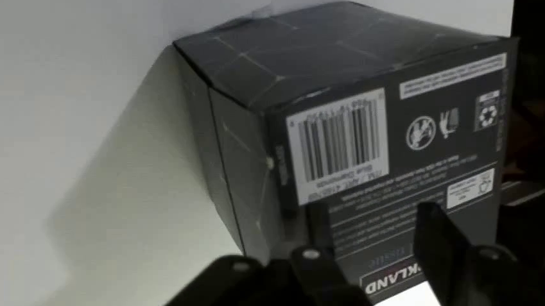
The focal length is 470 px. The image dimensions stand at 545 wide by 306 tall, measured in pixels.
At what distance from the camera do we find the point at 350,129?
176mm

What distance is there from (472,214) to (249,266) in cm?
14.3

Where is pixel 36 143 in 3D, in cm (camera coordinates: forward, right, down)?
(25.8, -12.7, -0.5)

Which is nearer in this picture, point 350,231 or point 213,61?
point 350,231

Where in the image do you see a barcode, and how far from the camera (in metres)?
[341,144], 0.177 metres

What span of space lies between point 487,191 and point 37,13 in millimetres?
233

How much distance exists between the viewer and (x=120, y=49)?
0.26 metres

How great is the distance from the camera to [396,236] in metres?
0.21

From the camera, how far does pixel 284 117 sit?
0.16 metres

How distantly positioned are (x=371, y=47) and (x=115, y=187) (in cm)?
17.1

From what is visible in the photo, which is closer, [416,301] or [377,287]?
[377,287]

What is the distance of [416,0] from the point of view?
1.037ft

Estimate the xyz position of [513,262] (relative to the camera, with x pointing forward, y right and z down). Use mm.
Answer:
(121, 63, 29)

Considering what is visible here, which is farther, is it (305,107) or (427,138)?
(427,138)

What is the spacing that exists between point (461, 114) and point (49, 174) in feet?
0.71

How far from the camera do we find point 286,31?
24.8 cm

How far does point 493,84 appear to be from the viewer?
19.5 centimetres

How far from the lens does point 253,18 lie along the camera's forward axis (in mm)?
280
